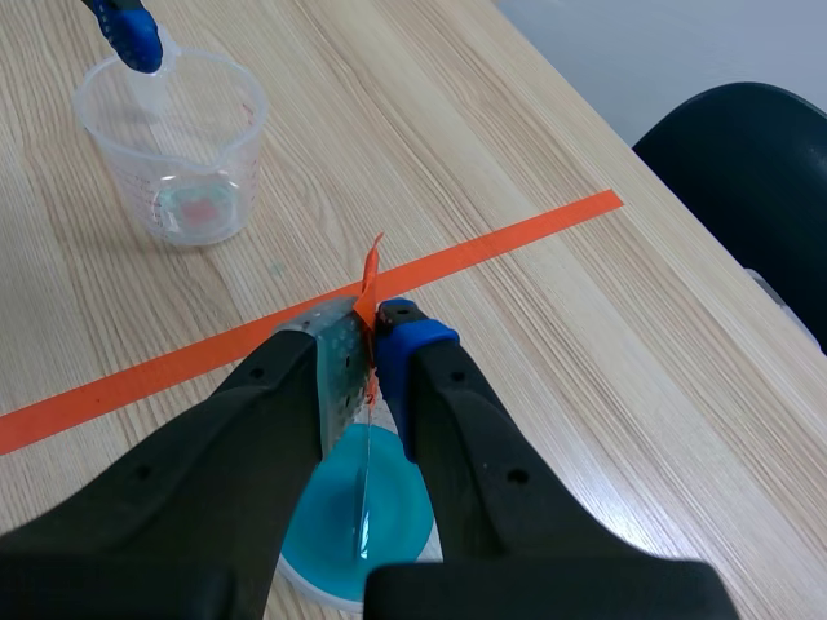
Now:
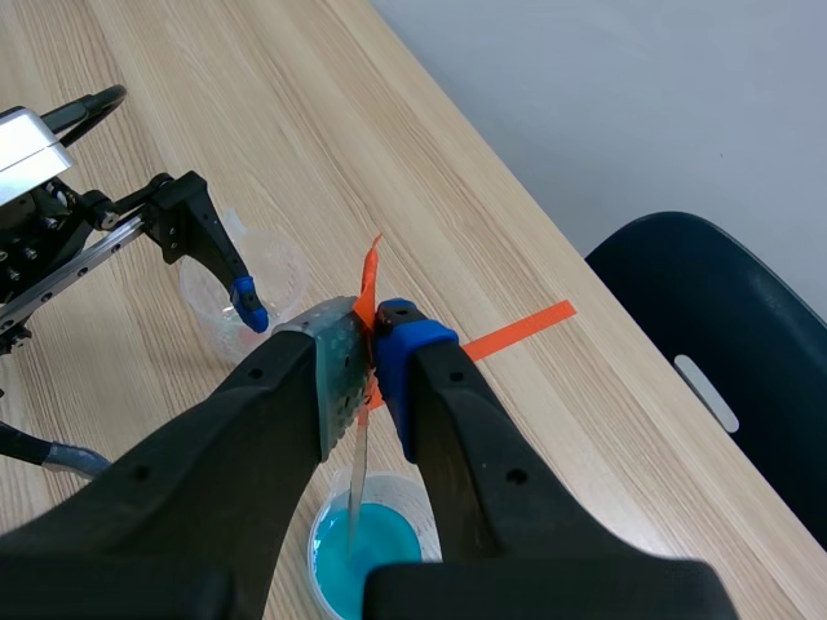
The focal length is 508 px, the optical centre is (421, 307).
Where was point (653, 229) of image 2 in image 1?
[716, 106]
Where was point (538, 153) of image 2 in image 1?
[557, 65]
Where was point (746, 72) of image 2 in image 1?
out of view
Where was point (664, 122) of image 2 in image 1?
[707, 20]
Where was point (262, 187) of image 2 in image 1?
[222, 46]
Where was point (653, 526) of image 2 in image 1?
[740, 462]
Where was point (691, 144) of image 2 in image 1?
[737, 47]
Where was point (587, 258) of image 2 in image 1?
[629, 153]
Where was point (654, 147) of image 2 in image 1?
[692, 54]
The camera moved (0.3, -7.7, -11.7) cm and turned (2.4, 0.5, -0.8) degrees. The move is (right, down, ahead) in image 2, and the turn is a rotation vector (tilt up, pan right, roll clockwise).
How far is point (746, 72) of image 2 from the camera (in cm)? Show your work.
In image 1: out of view, so can't triangulate
Estimated depth ≈ 86.3 cm
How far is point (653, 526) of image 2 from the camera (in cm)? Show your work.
In image 1: (740, 462)
Lens distortion: small
With the camera's turn undone = (740, 462) rotated by (-2.4, -0.5, 0.8) degrees = (736, 489)
Disparity in x = 736 − 653 = 83 px
Pixels from centre = 736 − 421 = 315 px
Depth = (focal length × move right − pixels from centre × move ahead) / disparity = (508 × 0.3 − 315 × (-11.7)) / 83 = (152.4 − (-3685.5)) / 83 = 3837.9 / 83 = 46.2 cm
